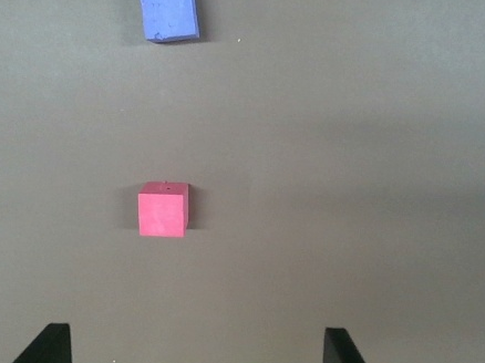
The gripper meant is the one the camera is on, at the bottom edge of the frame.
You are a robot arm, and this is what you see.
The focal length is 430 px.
teleop check: sideways distance from claw to the pinkish-red cube at <163, 211> (cm)?
left 7.2
In the wrist camera image, what side-to-side and up-down translation aligns the tool tip with the purple-blue cube at <167, 11> (cm)?
left 5.8; up 24.1
What forward advance puts the fingertips level with the purple-blue cube at <167, 11> (cm)? Digits only.
36.0
Distance the end effector must still advance to draw level with the pinkish-red cube at <163, 211> (cm)? Digits only.
40.4
